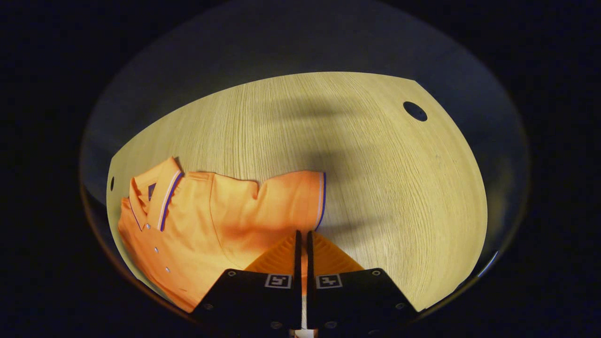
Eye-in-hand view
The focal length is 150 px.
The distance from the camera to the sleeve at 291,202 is 6.2 inches.
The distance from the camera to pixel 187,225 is 5.7 inches.
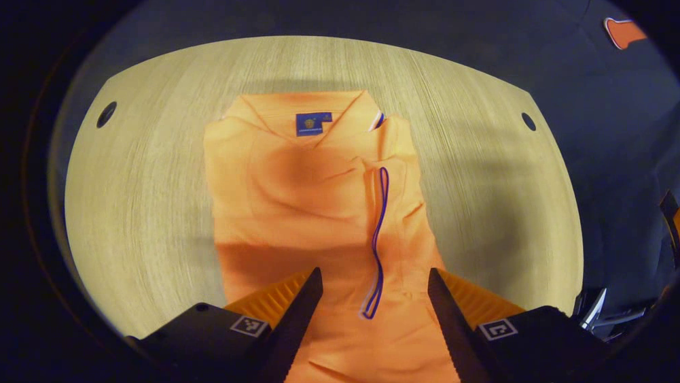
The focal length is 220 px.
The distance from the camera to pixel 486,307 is 3.1 inches.
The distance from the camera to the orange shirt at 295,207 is 7.5 inches.
